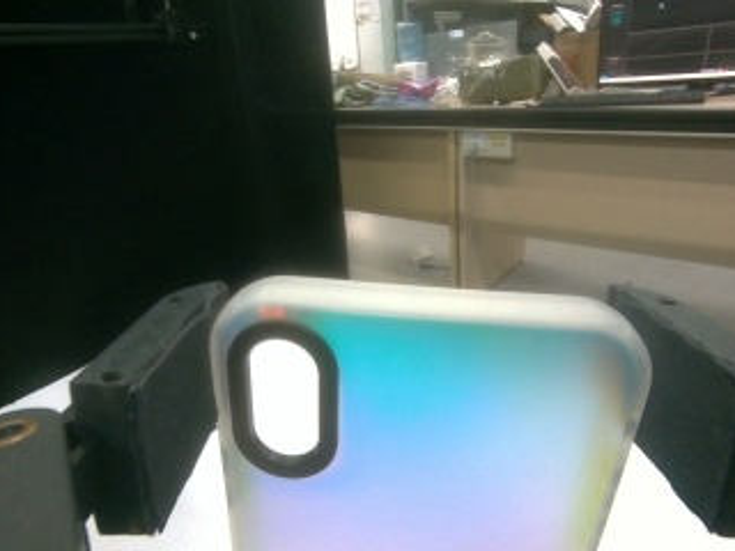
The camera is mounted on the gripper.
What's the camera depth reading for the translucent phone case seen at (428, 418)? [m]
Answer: 0.08
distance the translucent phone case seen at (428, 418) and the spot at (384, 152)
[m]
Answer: 1.85
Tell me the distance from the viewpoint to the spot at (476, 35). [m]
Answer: 4.27
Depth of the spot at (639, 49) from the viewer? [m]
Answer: 1.56
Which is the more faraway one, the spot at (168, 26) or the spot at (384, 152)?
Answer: spot at (384, 152)
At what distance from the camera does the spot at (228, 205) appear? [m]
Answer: 1.54
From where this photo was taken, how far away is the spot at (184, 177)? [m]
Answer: 1.39
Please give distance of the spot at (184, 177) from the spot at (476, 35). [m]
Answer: 3.68
